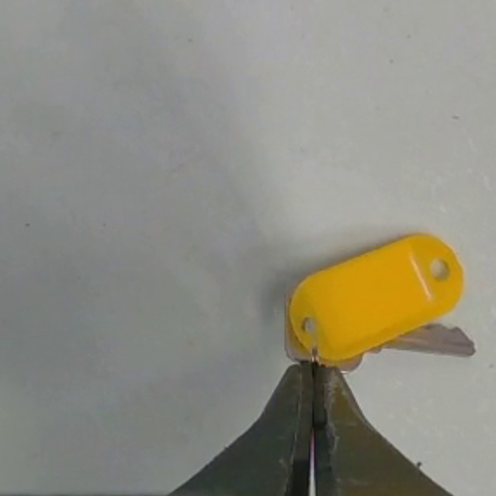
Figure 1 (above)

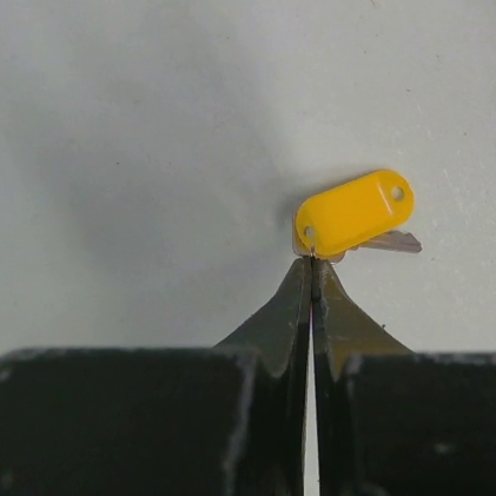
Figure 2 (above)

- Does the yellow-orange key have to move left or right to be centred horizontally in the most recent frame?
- left
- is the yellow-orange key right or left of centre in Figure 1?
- right
